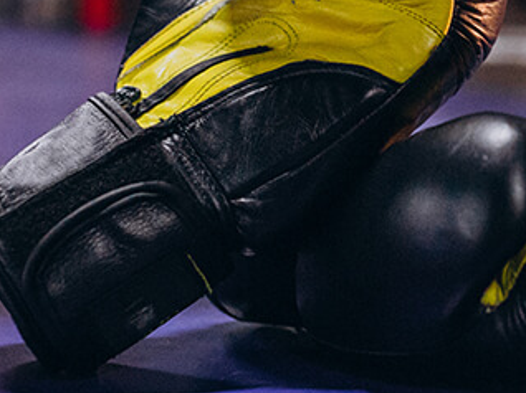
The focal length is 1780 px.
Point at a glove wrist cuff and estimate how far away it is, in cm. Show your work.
Position in the image: (95, 233)
Opposite edges: (2, 299), (200, 164)
Size in pixels = sqrt((200 - 2)^2 + (299 - 164)^2) = 240 px
True size ≈ 10.8 cm
Distance = focal length * true size / size in pixels = 1780 * 10.8 / 240 = 80.1 cm
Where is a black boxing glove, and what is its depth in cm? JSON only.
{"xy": [247, 81], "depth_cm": 82.5}
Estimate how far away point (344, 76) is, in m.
0.827
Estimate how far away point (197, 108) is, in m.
0.820
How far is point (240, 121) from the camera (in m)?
0.817
